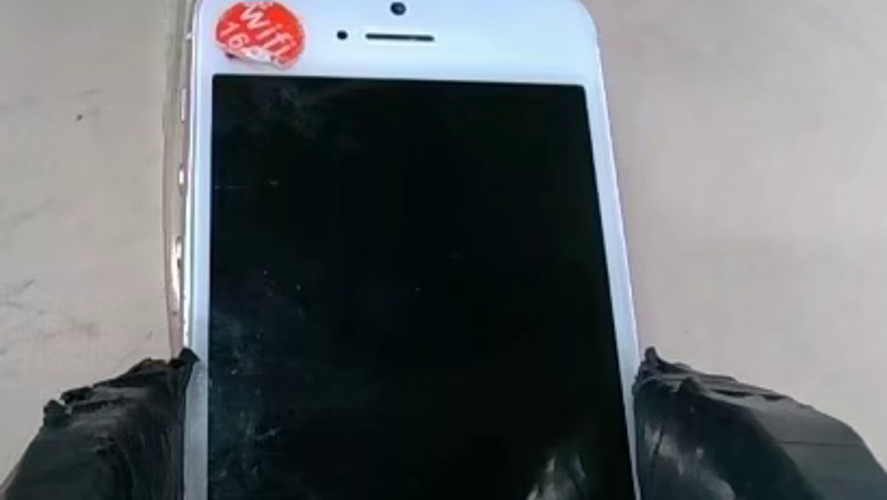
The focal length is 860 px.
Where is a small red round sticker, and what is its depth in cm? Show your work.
Pixel: (258, 29)
Edges: (215, 33), (303, 33)
Size in the image = 303 − 215 = 88 px
Real size ≈ 1.2 cm
Distance from the camera = focal length × real size ÷ size in the image = 860 × 1.2 ÷ 88 = 11.7 cm
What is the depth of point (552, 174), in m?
0.11
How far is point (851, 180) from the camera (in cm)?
13.2
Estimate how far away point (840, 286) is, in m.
0.13
